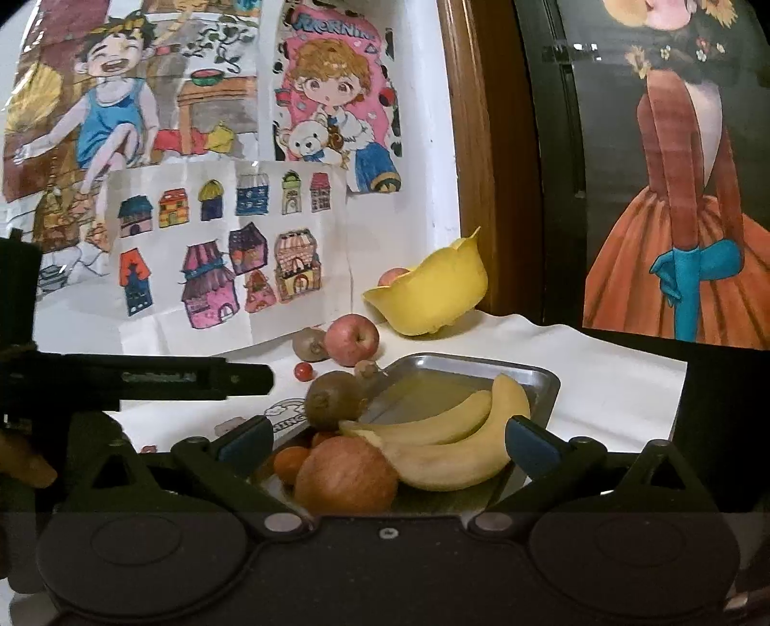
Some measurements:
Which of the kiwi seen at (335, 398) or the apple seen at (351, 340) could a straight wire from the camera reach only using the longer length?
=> the apple
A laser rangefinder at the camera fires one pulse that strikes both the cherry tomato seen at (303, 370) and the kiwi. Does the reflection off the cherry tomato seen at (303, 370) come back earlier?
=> no
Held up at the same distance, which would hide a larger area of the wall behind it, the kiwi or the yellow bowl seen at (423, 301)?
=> the yellow bowl
